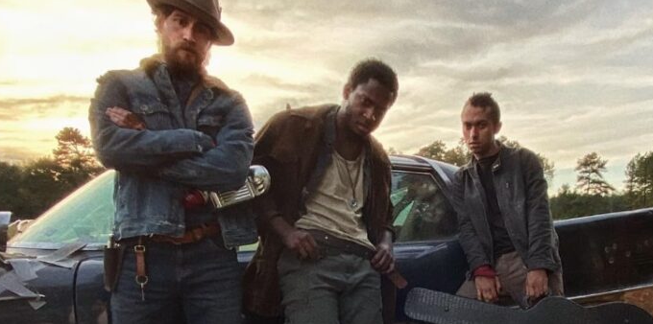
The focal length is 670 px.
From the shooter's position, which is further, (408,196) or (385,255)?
(408,196)

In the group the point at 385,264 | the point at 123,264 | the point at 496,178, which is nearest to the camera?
the point at 123,264

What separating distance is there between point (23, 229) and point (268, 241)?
1417 mm

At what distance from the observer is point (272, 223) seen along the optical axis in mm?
2720

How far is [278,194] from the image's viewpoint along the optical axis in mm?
2826

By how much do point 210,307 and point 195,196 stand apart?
408 millimetres

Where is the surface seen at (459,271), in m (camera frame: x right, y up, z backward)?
(0.68, -0.56, -3.39)

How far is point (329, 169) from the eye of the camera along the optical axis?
9.49ft

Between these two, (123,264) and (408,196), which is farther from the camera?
(408,196)

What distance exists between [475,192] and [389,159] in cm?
50

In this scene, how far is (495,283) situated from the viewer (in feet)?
10.6

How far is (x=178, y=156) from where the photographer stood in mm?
2399

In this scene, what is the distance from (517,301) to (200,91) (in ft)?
6.23

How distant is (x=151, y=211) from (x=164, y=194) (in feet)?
0.26

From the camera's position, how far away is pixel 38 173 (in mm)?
18001

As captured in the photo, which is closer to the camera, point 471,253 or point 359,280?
point 359,280

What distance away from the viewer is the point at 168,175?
2.40 m

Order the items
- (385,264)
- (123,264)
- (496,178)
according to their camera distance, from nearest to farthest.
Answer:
(123,264)
(385,264)
(496,178)

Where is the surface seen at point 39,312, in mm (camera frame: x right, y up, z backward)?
(-1043, -548, -2481)

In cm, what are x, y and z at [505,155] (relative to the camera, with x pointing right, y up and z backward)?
(93, 3, -342)

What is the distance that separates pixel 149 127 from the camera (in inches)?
97.5

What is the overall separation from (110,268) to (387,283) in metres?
1.22

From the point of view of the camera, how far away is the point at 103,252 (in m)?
2.76
